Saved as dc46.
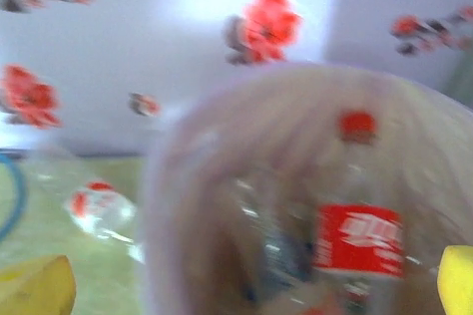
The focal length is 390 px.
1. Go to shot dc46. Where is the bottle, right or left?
right
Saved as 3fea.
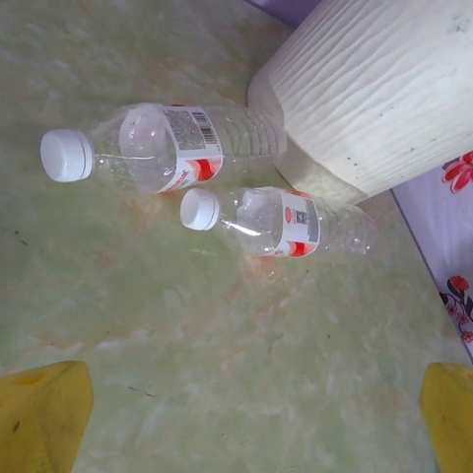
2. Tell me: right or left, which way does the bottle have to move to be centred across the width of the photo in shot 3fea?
right
